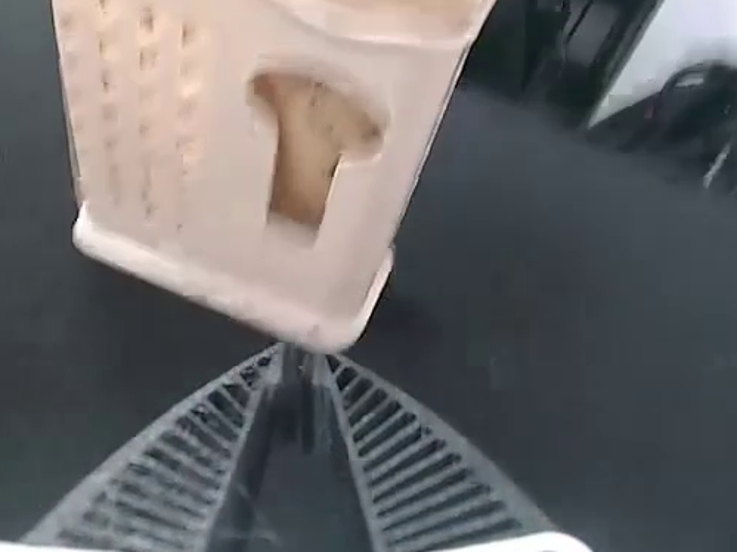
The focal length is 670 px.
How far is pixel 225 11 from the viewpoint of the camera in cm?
20.4

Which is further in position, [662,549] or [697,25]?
[697,25]

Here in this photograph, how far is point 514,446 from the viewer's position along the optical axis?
0.272 metres

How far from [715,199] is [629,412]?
0.554ft

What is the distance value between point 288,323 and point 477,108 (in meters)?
0.195

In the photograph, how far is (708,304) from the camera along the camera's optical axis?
341 millimetres

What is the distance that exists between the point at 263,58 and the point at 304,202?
0.210 feet

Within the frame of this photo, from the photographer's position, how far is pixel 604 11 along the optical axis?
175.1 centimetres

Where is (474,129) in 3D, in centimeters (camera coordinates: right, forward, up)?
(6.2, 38.8, 8.5)

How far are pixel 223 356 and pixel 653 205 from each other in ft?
0.829

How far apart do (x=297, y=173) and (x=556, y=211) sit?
0.166 m

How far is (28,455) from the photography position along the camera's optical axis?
22.7 centimetres

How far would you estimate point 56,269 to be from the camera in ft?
0.884

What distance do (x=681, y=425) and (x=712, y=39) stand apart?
181.6 cm

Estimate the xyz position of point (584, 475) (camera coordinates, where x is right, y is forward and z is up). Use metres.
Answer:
(0.084, 0.272, -0.078)

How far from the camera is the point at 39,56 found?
34.2 cm

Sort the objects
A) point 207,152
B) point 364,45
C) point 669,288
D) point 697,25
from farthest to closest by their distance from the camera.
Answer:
point 697,25
point 669,288
point 207,152
point 364,45

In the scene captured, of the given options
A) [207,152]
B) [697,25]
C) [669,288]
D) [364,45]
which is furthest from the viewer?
[697,25]

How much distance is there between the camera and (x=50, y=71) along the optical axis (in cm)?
33.8

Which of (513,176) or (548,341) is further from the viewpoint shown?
(513,176)

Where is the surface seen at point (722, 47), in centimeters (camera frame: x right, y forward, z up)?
(93.7, 179.2, 60.5)

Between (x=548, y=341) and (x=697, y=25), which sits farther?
(x=697, y=25)

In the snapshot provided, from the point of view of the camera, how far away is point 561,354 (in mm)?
302
